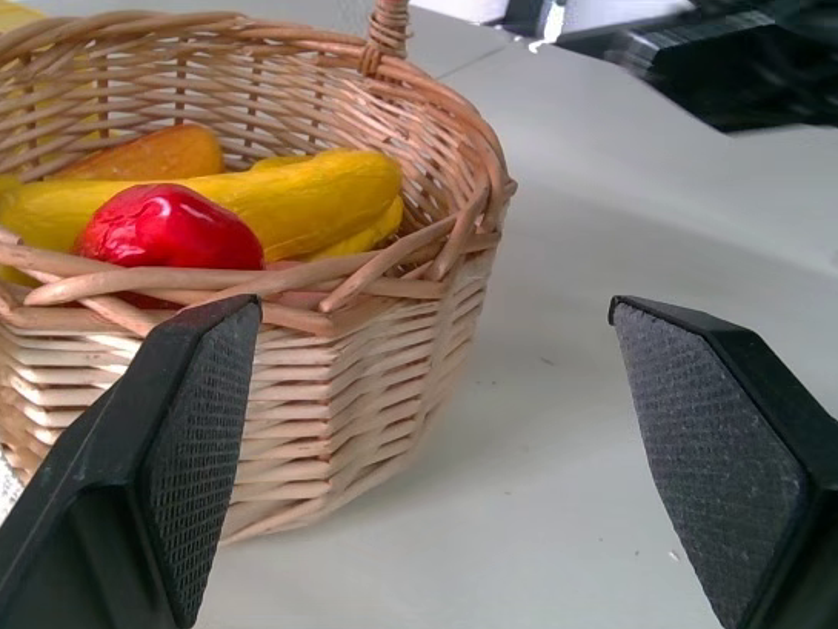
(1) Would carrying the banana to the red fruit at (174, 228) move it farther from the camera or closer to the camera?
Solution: Closer.
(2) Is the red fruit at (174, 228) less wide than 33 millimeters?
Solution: Yes.
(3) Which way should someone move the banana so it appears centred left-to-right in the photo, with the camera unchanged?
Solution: Right.
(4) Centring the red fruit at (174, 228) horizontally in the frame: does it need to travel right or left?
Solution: Right.
